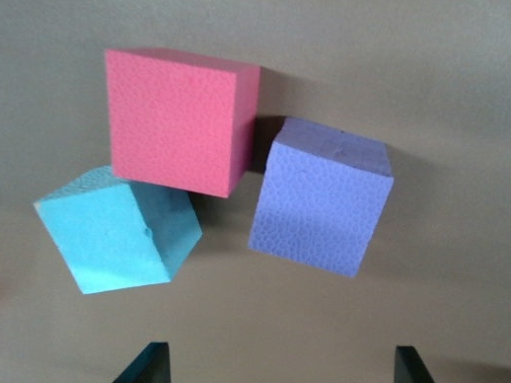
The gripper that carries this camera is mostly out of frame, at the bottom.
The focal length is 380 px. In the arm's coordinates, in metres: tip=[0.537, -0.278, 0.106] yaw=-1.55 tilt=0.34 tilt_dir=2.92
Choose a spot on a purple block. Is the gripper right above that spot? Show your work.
Purple block: pixel (323, 196)
Spot straight below the gripper: (305, 243)
Gap right in the picture ~ 0.015 m
Gap up in the picture ~ 0.059 m
Picture right, in the arm's axes = (cos(yaw), sin(yaw)) = (cos(-1.55), sin(-1.55)) = (0.021, -1.000)
Picture up, in the arm's axes = (-sin(yaw), cos(yaw)) = (1.000, 0.021)
Move = gap right * picture right + gap up * picture up = 0.015 * (0.021, -1.000) + 0.059 * (1.000, 0.021) = (0.059, -0.014) m
New position = tip + move = (0.537, -0.278) + (0.059, -0.014) = (0.596, -0.292) m
Length of the move = sqrt(0.059**2 + (-0.014)**2) = 0.061 m
Lined up (within 0.02 m)? 0.061 >= 0.02, so no
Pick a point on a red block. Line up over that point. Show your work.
Red block: pixel (175, 117)
Spot straight below the gripper: (305, 243)
Gap right in the picture ~ -0.053 m
Gap up in the picture ~ 0.096 m
Picture right, in the arm's axes = (cos(yaw), sin(yaw)) = (cos(-1.55), sin(-1.55)) = (0.021, -1.000)
Picture up, in the arm's axes = (-sin(yaw), cos(yaw)) = (1.000, 0.021)
Move = gap right * picture right + gap up * picture up = -0.053 * (0.021, -1.000) + 0.096 * (1.000, 0.021) = (0.095, 0.055) m
New position = tip + move = (0.537, -0.278) + (0.095, 0.055) = (0.632, -0.223) m
Length of the move = sqrt(0.095**2 + 0.055**2) = 0.110 m
Already lined up (within 0.02 m)? 0.110 >= 0.02, so no
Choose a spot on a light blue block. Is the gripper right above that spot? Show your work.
Light blue block: pixel (122, 231)
Spot straight below the gripper: (305, 243)
Gap right in the picture ~ -0.093 m
Gap up in the picture ~ 0.036 m
Picture right, in the arm's axes = (cos(yaw), sin(yaw)) = (cos(-1.55), sin(-1.55)) = (0.021, -1.000)
Picture up, in the arm's axes = (-sin(yaw), cos(yaw)) = (1.000, 0.021)
Move = gap right * picture right + gap up * picture up = -0.093 * (0.021, -1.000) + 0.036 * (1.000, 0.021) = (0.034, 0.094) m
New position = tip + move = (0.537, -0.278) + (0.034, 0.094) = (0.571, -0.184) m
Length of the move = sqrt(0.034**2 + 0.094**2) = 0.100 m
Lined up (within 0.02 m)? 0.100 >= 0.02, so no
